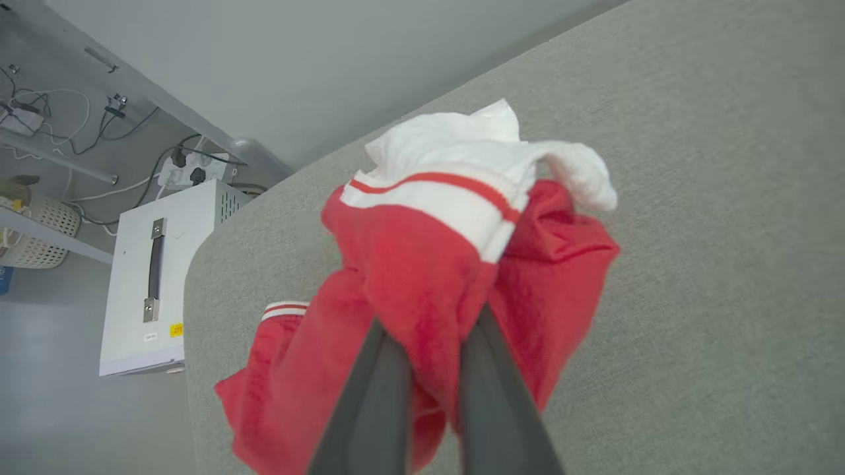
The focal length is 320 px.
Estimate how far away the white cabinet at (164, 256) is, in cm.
57.9
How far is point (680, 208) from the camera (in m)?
0.22
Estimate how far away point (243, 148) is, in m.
0.55
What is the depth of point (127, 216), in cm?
66.2
